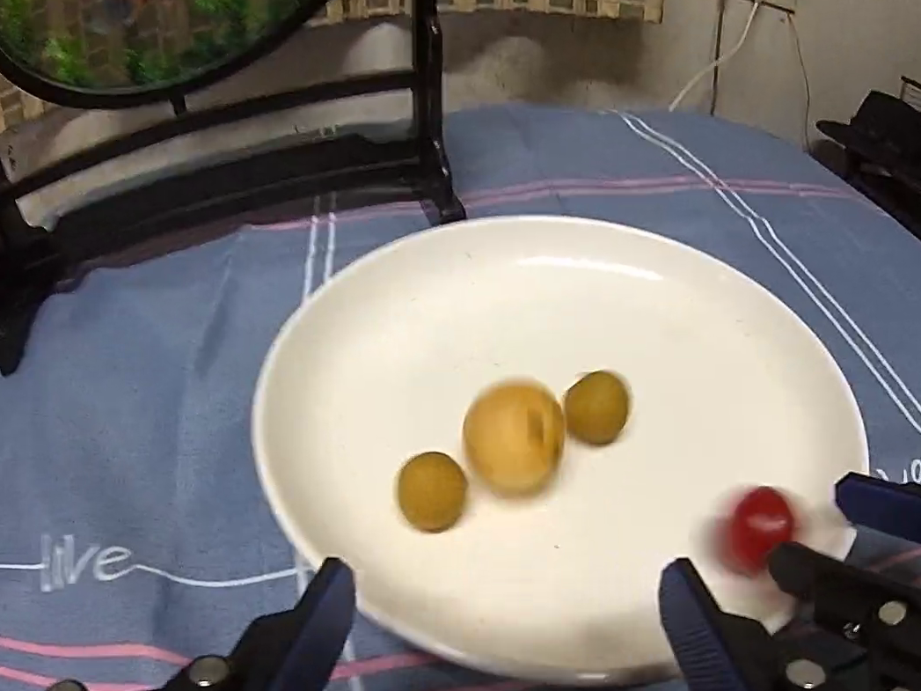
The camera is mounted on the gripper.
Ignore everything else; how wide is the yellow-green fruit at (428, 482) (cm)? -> 2.3 cm
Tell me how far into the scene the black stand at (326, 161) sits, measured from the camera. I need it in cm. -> 33.0 cm
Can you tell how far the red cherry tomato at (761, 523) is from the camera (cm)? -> 15.8 cm
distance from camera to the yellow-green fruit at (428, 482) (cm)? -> 17.9 cm
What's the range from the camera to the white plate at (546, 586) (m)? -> 0.177 m
